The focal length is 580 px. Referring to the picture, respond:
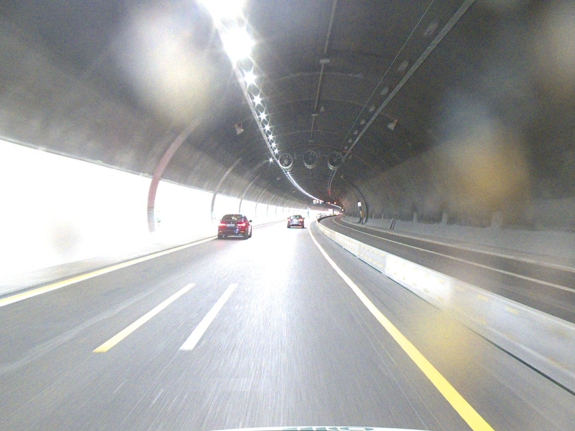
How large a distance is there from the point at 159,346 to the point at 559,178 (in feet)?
61.6

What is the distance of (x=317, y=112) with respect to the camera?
38069 mm

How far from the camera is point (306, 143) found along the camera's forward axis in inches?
2236

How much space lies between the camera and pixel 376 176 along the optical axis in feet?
199

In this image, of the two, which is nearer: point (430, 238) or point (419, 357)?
point (419, 357)

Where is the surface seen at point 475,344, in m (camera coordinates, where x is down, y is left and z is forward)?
(1.48, -2.26, 6.94)

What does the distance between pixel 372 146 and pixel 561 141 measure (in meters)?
27.7

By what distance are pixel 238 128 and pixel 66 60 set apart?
21.9 meters

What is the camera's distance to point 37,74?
13.1 metres

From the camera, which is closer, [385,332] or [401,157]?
[385,332]

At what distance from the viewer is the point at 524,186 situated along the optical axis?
2460cm

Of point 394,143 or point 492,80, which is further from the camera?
point 394,143

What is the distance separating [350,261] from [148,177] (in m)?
11.7

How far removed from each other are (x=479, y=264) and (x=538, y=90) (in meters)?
5.81

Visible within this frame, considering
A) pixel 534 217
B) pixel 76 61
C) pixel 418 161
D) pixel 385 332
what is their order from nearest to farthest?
pixel 385 332, pixel 76 61, pixel 534 217, pixel 418 161

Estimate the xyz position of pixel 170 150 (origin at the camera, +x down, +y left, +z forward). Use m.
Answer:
(-2.94, 5.56, 27.62)

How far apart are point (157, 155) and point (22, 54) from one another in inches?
557

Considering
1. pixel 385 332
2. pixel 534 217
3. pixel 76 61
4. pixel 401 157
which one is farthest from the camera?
pixel 401 157

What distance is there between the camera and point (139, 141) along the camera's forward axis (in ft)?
74.8

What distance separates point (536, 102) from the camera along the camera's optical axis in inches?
783

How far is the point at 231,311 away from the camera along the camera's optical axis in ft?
30.1

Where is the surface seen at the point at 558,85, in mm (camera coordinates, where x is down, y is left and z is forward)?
(-3862, -8445, 17924)

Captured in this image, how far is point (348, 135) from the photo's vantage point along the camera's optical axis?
47.8 metres
